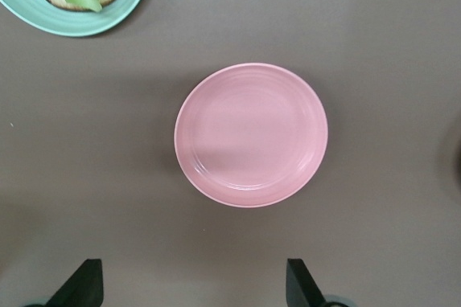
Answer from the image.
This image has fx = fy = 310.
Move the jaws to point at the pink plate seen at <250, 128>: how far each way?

That's 0.058 metres to the right and 0.065 metres up.

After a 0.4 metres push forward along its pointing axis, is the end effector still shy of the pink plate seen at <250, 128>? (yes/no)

no

